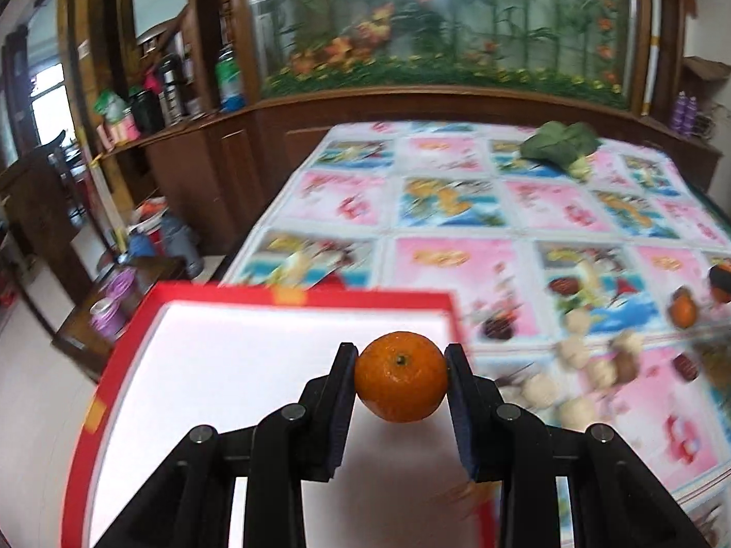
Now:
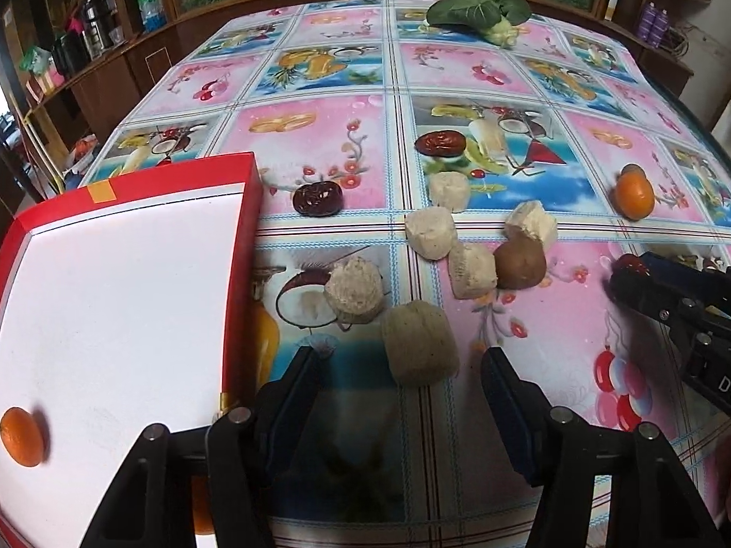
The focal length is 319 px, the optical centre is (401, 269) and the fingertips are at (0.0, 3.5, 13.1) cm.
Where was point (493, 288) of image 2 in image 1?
[612, 384]
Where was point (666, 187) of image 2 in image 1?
[705, 296]
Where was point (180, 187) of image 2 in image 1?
[378, 308]
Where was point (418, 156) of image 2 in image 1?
[550, 295]
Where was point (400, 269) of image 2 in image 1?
[558, 375]
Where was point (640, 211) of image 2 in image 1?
[688, 322]
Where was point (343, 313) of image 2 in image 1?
[537, 404]
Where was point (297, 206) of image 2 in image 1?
[485, 333]
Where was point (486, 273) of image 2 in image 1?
[610, 377]
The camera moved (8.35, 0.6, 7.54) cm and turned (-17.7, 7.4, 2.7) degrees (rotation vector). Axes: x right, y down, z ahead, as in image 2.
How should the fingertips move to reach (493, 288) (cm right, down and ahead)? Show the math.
Match in image 1: (612, 384)
Lens distortion: too large to triangulate
Estimated depth ≈ 12.9 cm
Right of the camera ≈ 3.9 cm
Down from the camera ≈ 0.8 cm
Offset = (right, down, depth) - fingertips = (3.9, 0.8, 12.9) - (0.0, 3.5, 13.1) = (3.9, -2.7, -0.2) cm
Would closing now pinch that exact spot? no
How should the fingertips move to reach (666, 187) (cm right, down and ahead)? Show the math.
Match in image 1: (705, 296)
Lens distortion: too large to triangulate
Estimated depth ≈ 19.7 cm
Right of the camera ≈ 22.9 cm
Down from the camera ≈ -7.1 cm
Offset = (right, down, depth) - fingertips = (22.9, -7.1, 19.7) - (0.0, 3.5, 13.1) = (22.9, -10.6, 6.6) cm
Would closing now pinch that exact spot? no
